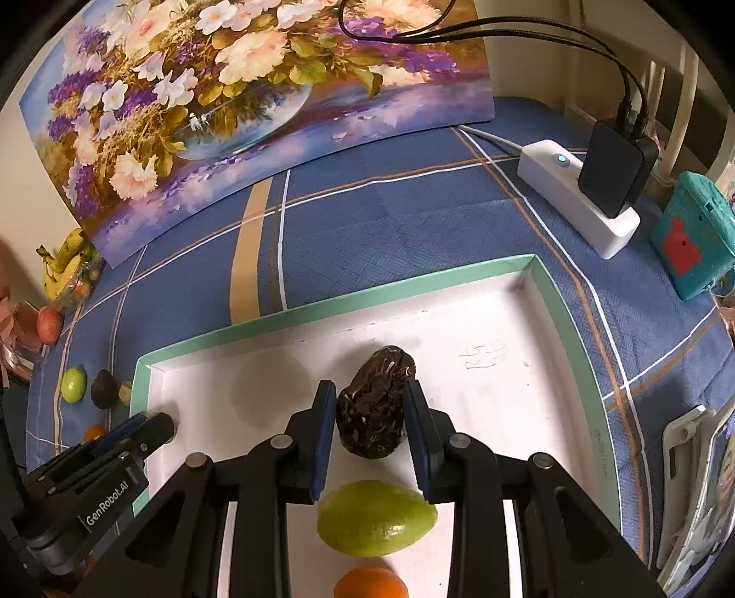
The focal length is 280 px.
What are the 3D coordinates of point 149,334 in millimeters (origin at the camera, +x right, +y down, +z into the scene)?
(-210, 19, 213)

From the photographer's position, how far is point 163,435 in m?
0.139

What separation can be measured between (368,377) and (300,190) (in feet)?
0.669

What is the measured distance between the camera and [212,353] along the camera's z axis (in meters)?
0.175

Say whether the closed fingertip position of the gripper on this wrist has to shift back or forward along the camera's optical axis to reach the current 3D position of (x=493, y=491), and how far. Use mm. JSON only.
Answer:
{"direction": "back", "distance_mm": 76}

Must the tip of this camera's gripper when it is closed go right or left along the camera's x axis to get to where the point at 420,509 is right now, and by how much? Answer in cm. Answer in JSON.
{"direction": "right", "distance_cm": 2.1}

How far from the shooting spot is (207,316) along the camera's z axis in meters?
0.198

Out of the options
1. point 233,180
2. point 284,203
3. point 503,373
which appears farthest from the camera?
point 233,180

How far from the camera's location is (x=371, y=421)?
0.112 meters

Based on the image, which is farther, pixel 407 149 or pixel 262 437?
pixel 407 149

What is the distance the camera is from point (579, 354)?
110mm

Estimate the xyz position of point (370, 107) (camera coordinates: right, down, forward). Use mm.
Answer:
(4, -216, 235)

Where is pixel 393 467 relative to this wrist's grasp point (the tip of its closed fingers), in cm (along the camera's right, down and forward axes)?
(1.3, 4.2, 0.1)

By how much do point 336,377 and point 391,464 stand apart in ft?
0.191

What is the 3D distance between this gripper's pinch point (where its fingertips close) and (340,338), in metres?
0.049

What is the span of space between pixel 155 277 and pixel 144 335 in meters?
0.076

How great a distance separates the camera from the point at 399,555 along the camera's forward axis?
0.348ft

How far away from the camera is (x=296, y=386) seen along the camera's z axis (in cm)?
16.2

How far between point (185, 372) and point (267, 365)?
0.079 m

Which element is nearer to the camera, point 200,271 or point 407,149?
point 200,271

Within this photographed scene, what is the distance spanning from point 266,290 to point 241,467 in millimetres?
145

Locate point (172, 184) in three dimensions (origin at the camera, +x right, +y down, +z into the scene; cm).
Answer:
(-23.4, -15.8, 25.4)

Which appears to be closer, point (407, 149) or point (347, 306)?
point (347, 306)

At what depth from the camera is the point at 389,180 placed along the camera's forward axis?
8.96 inches

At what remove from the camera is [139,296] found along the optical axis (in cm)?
24.7

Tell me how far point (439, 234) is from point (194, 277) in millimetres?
217

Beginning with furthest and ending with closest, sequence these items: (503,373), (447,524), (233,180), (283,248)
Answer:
1. (233,180)
2. (283,248)
3. (503,373)
4. (447,524)
